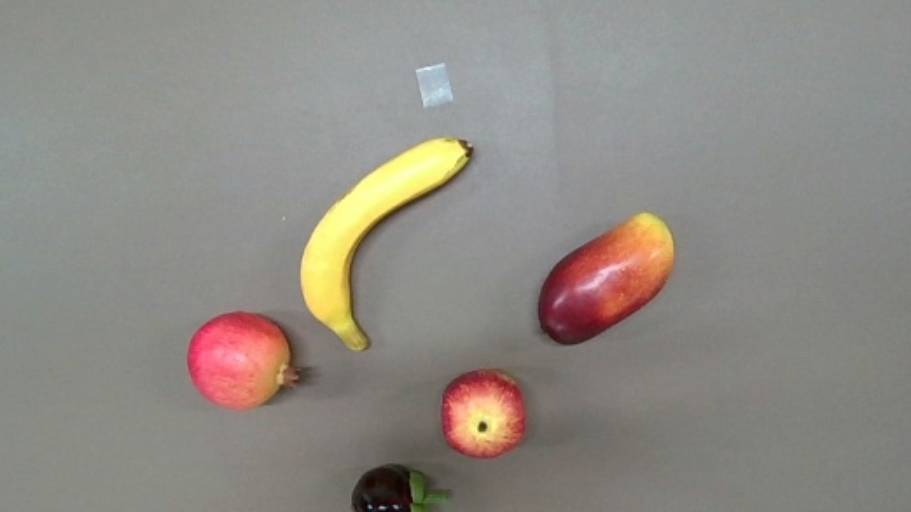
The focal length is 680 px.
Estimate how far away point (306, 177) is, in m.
0.553
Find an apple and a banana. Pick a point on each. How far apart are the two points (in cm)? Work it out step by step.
Apple: pixel (483, 404), depth ~ 52.0 cm
Banana: pixel (434, 161), depth ~ 51.8 cm
Offset across the image ~ 18.9 cm
Depth offset = 52.0 - 51.8 = 0.2 cm
Distance = sqrt(offset across the image**2 + depth offset**2) = sqrt(18.9**2 + 0.2**2) = 18.9 cm
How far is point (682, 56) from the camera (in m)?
0.520
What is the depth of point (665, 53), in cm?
52.1
